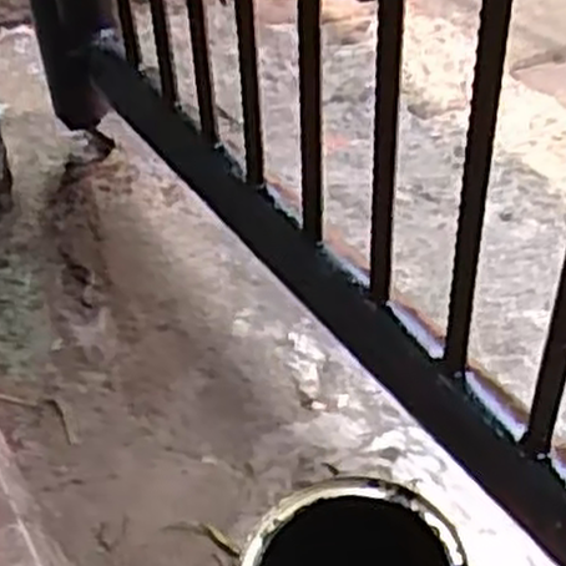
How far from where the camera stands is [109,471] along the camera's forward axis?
0.657 m

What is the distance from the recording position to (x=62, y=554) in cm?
59.7

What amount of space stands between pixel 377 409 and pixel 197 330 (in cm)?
14.6

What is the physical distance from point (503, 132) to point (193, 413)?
662 millimetres

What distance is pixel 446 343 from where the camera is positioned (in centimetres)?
50.7

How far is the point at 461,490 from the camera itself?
0.650 meters

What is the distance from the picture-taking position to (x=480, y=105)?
0.408m

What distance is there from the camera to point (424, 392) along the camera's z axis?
0.497 meters

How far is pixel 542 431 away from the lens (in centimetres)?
46.3

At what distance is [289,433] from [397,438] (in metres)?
0.073

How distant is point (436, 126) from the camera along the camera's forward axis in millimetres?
1170

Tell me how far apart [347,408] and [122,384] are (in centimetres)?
16.3

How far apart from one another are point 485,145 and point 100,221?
0.479m

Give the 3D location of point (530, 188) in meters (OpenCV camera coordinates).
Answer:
(0.268, -0.101, 1.071)

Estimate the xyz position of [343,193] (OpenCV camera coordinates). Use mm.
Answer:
(61, -89, 994)

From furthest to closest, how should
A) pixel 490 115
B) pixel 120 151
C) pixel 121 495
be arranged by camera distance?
pixel 120 151
pixel 121 495
pixel 490 115

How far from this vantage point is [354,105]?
3.917 feet

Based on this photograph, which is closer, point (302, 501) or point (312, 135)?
point (302, 501)

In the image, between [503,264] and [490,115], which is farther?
[503,264]

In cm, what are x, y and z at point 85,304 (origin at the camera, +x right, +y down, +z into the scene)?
(-16.0, 1.8, 80.4)

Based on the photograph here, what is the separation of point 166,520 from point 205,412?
9.5 cm

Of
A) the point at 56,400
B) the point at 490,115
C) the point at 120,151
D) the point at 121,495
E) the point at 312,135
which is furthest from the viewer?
the point at 120,151

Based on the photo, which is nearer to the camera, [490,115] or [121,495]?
[490,115]
